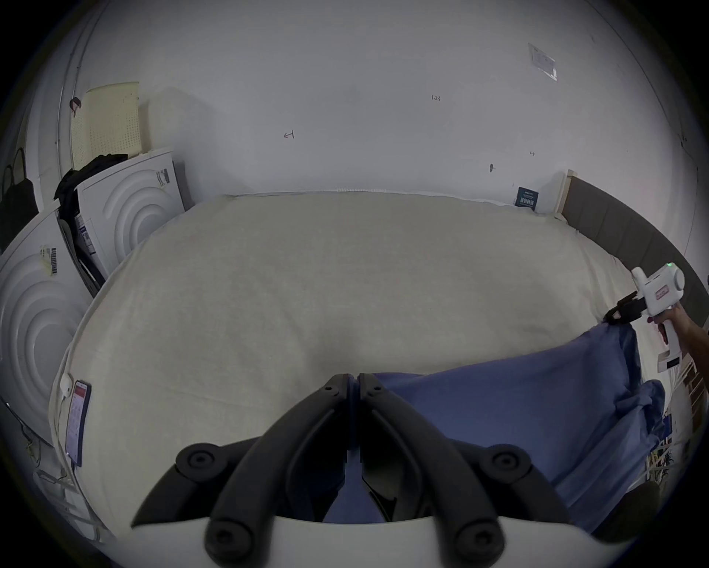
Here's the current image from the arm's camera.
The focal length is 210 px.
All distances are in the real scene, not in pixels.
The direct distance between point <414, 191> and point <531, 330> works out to 83.8 cm.
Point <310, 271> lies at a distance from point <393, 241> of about 20.2 cm.
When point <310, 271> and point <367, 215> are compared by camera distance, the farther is point <367, 215>.
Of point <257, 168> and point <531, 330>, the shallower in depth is point <531, 330>.
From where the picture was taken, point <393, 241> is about 45.5 cm away.
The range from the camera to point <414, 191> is 91.5 cm.
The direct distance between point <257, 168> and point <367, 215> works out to 67.1 cm.
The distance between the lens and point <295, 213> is 59.2 cm.
